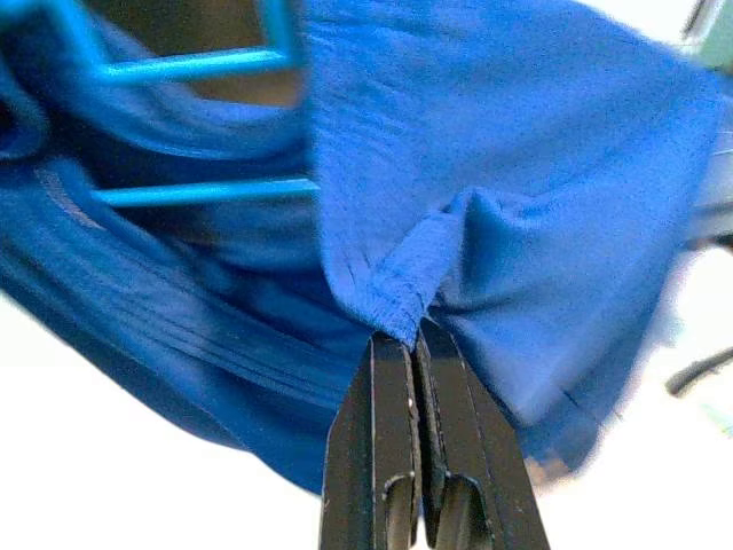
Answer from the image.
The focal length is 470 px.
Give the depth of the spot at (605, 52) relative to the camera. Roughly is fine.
around 4 in
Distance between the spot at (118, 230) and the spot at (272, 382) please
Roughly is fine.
around 3 in
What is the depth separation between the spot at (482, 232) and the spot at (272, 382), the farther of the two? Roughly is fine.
around 2 in
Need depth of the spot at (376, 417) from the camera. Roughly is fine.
around 3 in
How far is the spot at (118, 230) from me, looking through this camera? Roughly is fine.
around 6 in
